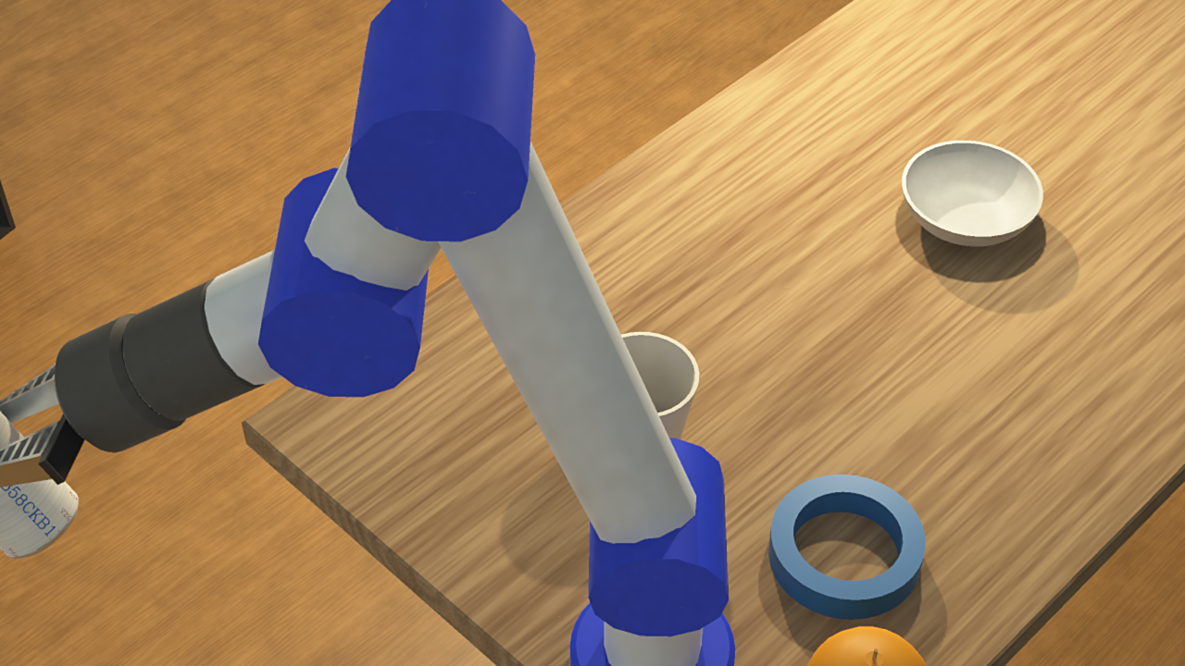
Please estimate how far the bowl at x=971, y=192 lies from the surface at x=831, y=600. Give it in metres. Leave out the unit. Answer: 0.45
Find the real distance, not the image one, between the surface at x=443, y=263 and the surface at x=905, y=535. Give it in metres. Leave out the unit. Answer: 1.32
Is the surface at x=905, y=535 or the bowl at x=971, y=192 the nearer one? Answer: surface at x=905, y=535
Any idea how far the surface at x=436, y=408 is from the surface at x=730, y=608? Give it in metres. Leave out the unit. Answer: 0.28
